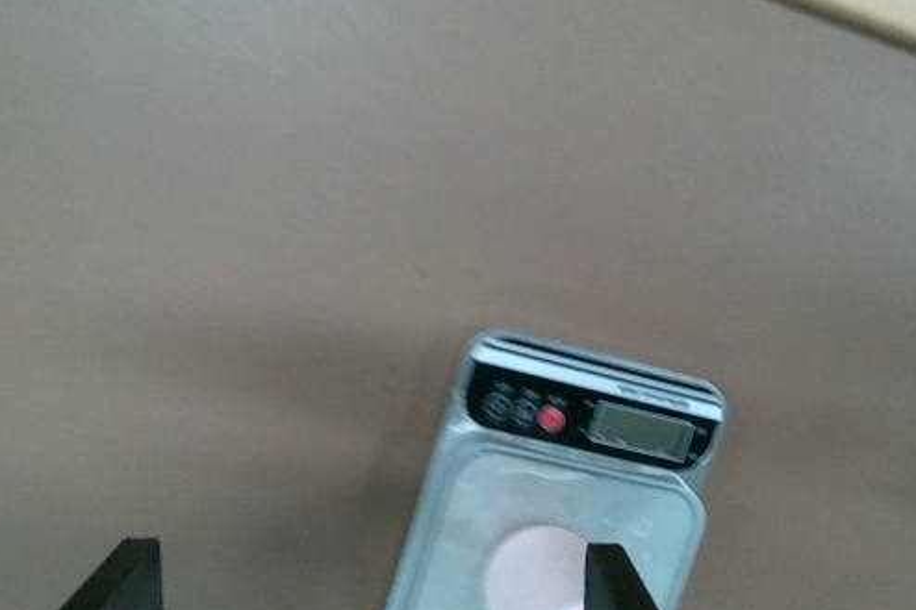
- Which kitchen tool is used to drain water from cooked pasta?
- A colander
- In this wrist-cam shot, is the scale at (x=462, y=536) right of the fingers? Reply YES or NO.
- YES.
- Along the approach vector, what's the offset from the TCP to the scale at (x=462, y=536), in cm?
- Something like 18.7 cm.
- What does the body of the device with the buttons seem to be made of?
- It seems to be made of plastic.
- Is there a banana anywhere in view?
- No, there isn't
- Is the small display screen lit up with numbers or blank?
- Blank
